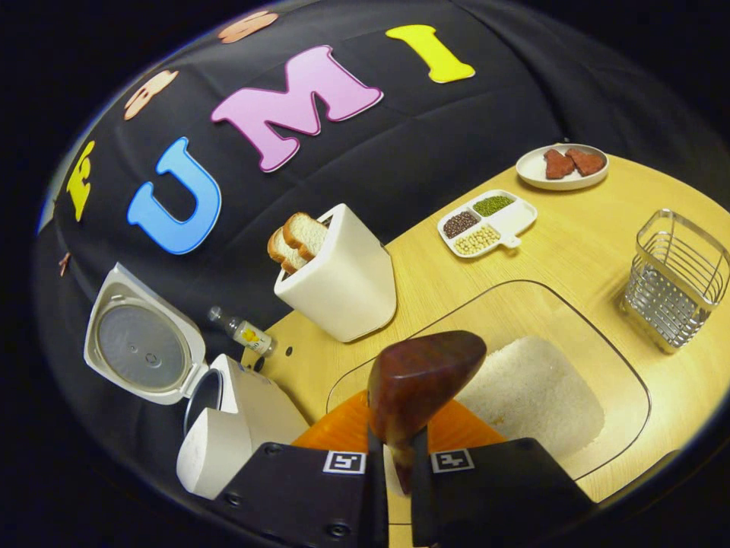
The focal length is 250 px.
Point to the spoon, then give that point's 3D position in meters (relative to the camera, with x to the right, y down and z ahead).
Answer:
(424,380), at (0.016, 0.035, 0.062)

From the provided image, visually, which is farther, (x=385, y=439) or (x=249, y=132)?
(x=249, y=132)

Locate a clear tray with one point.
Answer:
[591, 335]

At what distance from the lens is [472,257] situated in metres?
0.35

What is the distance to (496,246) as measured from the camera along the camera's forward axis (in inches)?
12.68

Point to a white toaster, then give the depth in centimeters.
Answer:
(341, 274), 30.9 centimeters

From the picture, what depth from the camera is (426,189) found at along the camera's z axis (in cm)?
57.9

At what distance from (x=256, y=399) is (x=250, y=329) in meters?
0.30

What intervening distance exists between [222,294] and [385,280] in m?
0.54

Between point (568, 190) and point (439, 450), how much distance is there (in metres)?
0.47

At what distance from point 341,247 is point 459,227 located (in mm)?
237

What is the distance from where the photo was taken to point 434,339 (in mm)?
73

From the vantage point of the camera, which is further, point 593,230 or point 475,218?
point 475,218

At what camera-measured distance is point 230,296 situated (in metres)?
0.65

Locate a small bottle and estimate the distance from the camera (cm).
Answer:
(242, 331), 49.5 cm

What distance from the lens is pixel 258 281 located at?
0.65 meters

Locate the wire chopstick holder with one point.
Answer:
(677, 278)

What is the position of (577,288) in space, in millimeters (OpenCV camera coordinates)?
(241, 16, 197)

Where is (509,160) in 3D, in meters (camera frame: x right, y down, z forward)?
(0.410, -0.390, 0.545)

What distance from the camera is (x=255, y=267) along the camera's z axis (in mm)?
624

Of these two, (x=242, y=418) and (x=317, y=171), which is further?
(x=317, y=171)

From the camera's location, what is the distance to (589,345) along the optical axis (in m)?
0.15
